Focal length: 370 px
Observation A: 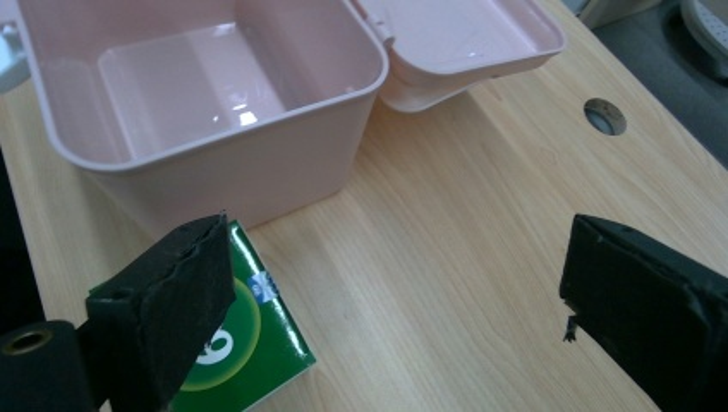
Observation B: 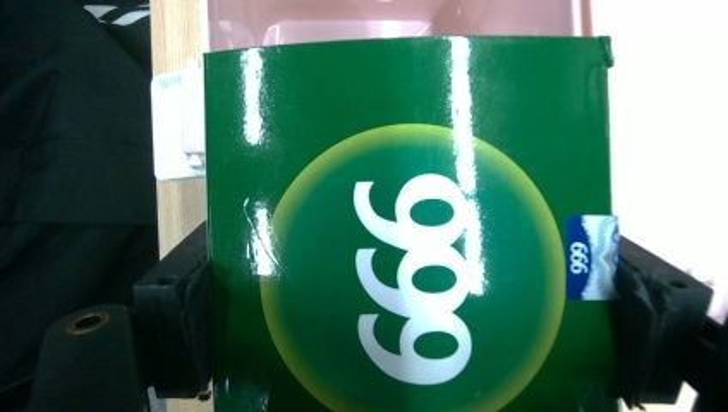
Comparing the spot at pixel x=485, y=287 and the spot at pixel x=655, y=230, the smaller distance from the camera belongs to the spot at pixel x=485, y=287.
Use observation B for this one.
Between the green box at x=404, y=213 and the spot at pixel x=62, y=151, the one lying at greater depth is the spot at pixel x=62, y=151.
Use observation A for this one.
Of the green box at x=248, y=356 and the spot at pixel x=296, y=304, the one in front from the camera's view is the green box at x=248, y=356.
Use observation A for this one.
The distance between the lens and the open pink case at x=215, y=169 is 0.19 m.
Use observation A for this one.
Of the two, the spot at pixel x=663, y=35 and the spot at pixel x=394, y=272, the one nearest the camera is the spot at pixel x=394, y=272.
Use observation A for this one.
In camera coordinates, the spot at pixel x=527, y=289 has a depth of 0.30 m.
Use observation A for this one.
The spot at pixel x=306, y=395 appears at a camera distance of 0.24 m.
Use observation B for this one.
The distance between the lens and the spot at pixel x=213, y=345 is 0.07 m.
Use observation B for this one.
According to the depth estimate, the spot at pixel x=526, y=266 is 0.07 m from the camera.
